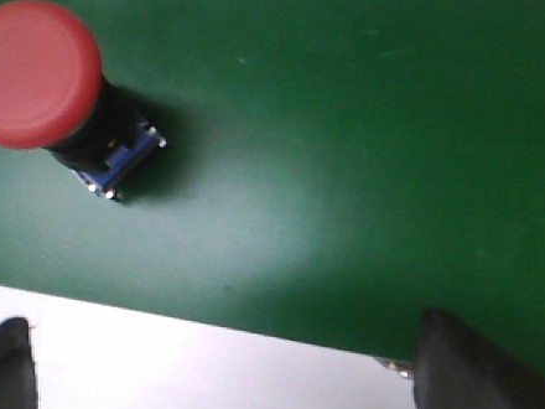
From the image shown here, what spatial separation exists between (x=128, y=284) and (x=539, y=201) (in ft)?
0.467

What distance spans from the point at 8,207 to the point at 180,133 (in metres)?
0.068

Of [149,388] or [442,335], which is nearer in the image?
[442,335]

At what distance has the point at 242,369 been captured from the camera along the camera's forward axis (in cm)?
27.4

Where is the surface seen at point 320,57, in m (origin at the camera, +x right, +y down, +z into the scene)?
(0.017, -0.053, 0.222)

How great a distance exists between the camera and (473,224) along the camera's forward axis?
0.697 feet

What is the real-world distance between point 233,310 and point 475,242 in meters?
0.084

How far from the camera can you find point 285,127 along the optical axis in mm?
219

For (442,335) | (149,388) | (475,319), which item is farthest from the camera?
(149,388)

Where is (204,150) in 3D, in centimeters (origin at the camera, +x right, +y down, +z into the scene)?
(-2.4, -1.9, 21.8)

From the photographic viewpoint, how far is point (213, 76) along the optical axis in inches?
8.73

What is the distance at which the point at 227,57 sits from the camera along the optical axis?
0.730 ft

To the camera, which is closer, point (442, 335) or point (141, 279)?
point (442, 335)

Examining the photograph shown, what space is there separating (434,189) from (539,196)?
0.034 meters

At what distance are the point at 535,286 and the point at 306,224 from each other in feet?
0.251

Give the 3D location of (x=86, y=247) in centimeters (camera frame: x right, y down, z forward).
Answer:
(-6.6, 1.5, 21.4)

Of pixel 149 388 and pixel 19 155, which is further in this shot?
pixel 149 388

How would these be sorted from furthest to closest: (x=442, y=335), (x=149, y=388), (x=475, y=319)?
(x=149, y=388) > (x=475, y=319) > (x=442, y=335)

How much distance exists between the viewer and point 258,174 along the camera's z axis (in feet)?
0.710

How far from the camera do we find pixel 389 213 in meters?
0.214

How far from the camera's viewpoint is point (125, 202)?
0.708ft

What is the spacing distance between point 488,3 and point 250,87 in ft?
0.290

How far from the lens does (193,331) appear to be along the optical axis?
278 millimetres
